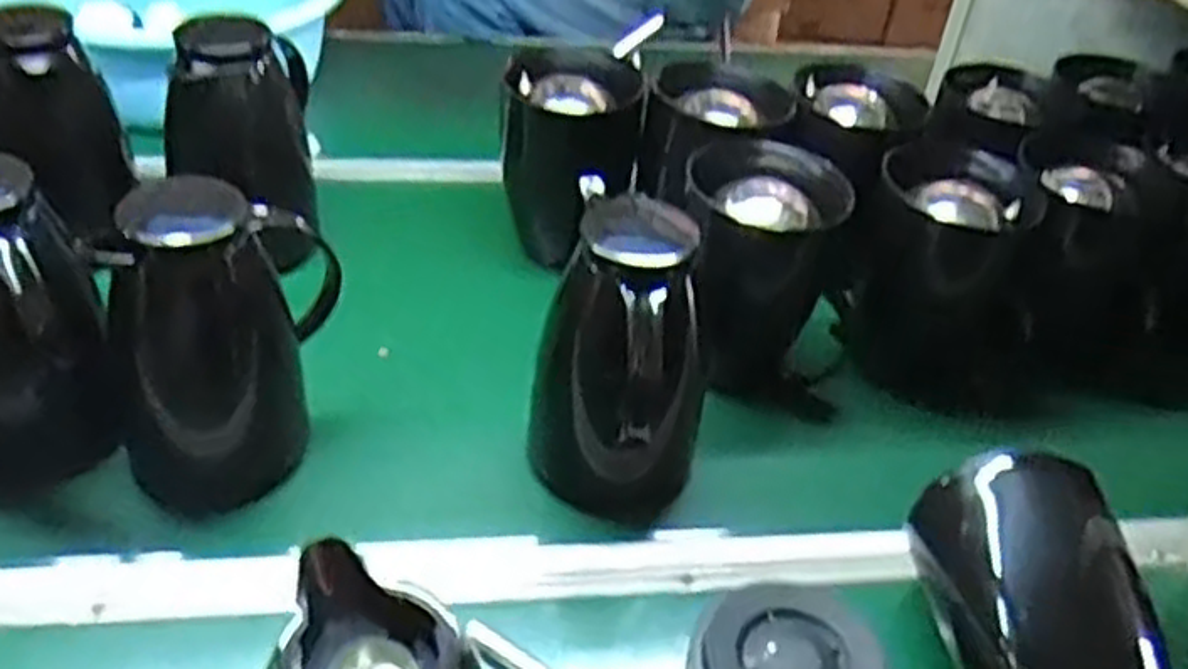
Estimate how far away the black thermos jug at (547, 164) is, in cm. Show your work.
Opposite edges: (560, 47), (560, 268)
Physical size ≈ 20.7 cm
Size in pixels = 268 − 47 = 221 px
Focal length ≈ 1060 px
Distance from the camera = focal length × physical size / size in pixels = 1060 × 20.7 / 221 = 99.3 cm
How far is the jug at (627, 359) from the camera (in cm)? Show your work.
Opposite edges: (658, 199), (595, 516)
Physical size ≈ 23.0 cm
Size in pixels = √((658 − 595)² + (516 − 199)²) = 323 px
Distance from the camera = focal length × physical size / size in pixels = 1060 × 23.0 / 323 = 75.5 cm
